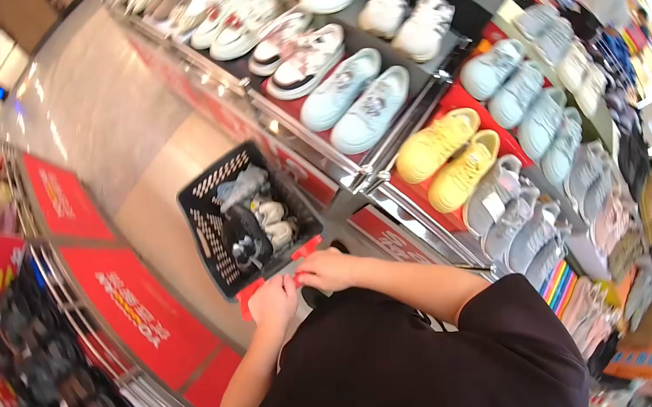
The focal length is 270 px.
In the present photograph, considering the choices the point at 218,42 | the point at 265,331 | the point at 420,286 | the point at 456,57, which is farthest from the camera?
the point at 456,57

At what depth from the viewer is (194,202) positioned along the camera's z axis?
3.190ft

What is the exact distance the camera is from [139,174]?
1414 millimetres

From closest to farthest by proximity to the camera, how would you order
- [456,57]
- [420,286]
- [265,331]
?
[420,286], [265,331], [456,57]

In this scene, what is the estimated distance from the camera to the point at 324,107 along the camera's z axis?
0.572 m

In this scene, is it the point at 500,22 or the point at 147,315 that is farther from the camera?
the point at 147,315

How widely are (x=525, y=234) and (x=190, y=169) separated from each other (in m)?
1.613

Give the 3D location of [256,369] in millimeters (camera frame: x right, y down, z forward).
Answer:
(-126, 299, 402)

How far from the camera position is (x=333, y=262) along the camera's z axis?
51.1 cm

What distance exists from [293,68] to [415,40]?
28.8cm

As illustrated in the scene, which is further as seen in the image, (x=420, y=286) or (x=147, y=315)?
(x=147, y=315)

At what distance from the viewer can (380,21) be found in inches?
19.76

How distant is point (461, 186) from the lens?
54.9 centimetres

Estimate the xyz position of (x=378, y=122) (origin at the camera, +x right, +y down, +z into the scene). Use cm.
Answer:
(11.5, -17.9, 56.0)

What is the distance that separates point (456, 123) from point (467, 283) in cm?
35.6

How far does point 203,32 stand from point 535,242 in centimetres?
108.2

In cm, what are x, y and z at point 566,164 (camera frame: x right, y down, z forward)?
(64.6, -10.2, 49.2)

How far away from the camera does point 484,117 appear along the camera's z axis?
0.557 metres

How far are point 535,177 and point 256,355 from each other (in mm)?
804

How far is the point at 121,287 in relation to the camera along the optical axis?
32.38 inches

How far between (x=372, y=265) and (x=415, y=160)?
0.831 ft

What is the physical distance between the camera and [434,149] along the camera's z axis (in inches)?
21.44

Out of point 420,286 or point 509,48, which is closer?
point 420,286
